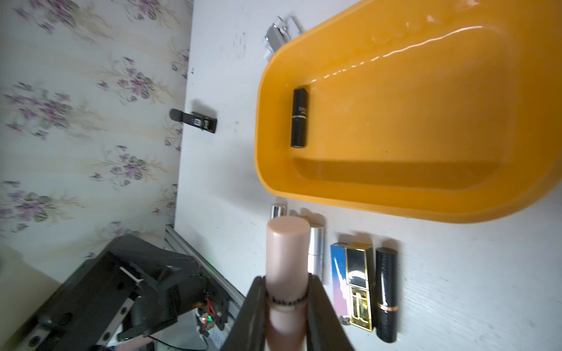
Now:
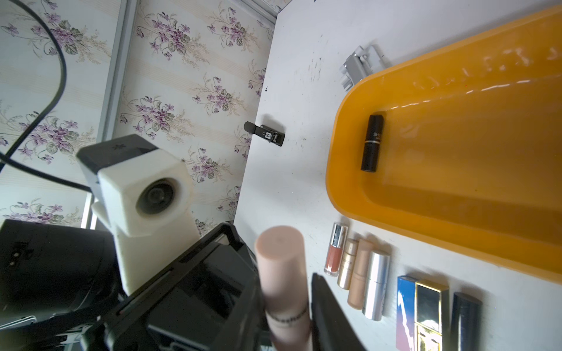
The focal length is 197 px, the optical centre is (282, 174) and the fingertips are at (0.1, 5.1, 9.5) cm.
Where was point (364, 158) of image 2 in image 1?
[292, 135]
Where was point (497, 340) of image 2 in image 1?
[410, 281]
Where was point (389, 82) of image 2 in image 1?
[306, 52]
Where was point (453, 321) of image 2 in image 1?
[377, 274]
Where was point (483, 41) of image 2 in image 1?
[382, 0]
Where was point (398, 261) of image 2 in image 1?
[330, 230]
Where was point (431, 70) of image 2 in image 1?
[341, 36]
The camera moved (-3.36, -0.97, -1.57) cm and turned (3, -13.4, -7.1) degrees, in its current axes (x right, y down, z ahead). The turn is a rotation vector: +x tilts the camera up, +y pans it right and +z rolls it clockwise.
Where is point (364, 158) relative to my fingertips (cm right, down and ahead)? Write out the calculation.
Match in image 1: (292, 135)
Lens distortion: small
Without the rotation = (292, 135) rotated by (-3, 13.4, 7.1) degrees = (344, 149)
Parallax in x = 344 - 364 = -20 px
Pixels from centre = 344 - 282 = 62 px
Depth = (focal length · move right - pixels from centre · move ahead) / parallax = (197 · (-3.36) - 62 · (-1.57)) / (-20) = (-661.92 - (-97.34)) / (-20) = -564.58 / (-20) = 28.2 cm
Right of the camera ≈ 11.7 cm
Down from the camera ≈ -2.0 cm
From the fingertips = (right, down, depth) - fingertips = (11.7, -2.0, 28.2) - (0.1, 5.1, 9.5) = (11.6, -7.1, 18.7) cm
Would the fingertips close on that exact spot? no
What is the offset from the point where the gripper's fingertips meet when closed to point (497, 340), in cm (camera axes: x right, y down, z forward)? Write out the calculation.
Match in image 1: (410, 281)
Lens distortion: small
Without the rotation = (410, 281) rotated by (-3, 13.4, 7.1) degrees = (476, 342)
Parallax in x = 476 - 497 = -21 px
Pixels from centre = 476 - 282 = 194 px
Depth = (focal length · move right - pixels from centre · move ahead) / parallax = (197 · (-3.36) - 194 · (-1.57)) / (-21) = (-661.92 - (-304.58)) / (-21) = -357.34 / (-21) = 17.0 cm
Right of the camera ≈ 18.6 cm
Down from the camera ≈ 13.4 cm
From the fingertips = (right, down, depth) - fingertips = (18.6, 13.4, 17.0) - (0.1, 5.1, 9.5) = (18.5, 8.3, 7.5) cm
Would the fingertips close on that exact spot? no
